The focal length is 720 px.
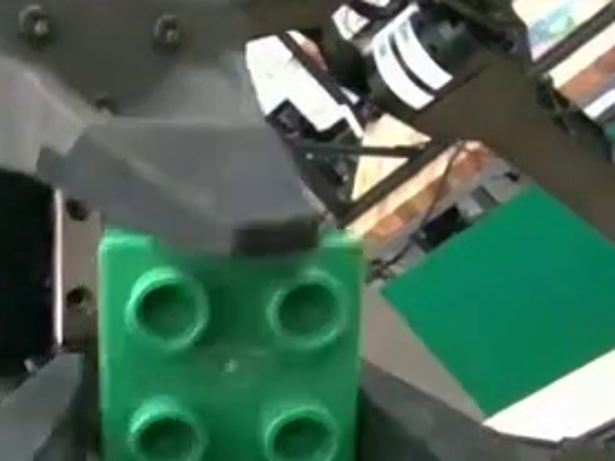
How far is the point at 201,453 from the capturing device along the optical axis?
0.09m

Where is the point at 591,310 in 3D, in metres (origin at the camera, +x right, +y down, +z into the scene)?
(0.568, 0.168, 1.628)

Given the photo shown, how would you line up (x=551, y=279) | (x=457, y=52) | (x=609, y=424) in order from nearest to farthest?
1. (x=457, y=52)
2. (x=609, y=424)
3. (x=551, y=279)

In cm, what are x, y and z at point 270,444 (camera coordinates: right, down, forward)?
(-0.5, 2.6, 8.7)

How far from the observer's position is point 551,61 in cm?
166.1

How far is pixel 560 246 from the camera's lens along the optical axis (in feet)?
5.25

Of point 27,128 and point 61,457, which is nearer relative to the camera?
point 61,457

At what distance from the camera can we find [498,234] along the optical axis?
1.61 meters

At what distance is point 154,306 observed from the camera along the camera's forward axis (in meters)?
0.09

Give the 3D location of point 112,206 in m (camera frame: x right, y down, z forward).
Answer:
(-0.026, -0.003, 0.096)

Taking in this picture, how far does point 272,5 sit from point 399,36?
0.328 feet

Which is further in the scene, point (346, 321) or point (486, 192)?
point (486, 192)

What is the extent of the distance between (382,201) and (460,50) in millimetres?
1352

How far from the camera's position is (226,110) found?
0.12m

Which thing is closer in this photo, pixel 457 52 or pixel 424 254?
pixel 457 52

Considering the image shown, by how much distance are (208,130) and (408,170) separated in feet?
5.55

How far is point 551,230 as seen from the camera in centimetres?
159.2

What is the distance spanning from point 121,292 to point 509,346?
1675 millimetres

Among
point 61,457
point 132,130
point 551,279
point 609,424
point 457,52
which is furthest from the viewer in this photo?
point 551,279

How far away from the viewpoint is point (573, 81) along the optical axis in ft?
5.04

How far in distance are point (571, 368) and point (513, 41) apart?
1365 millimetres

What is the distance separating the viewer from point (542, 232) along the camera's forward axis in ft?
5.24

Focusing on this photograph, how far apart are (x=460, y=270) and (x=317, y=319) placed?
1591 millimetres
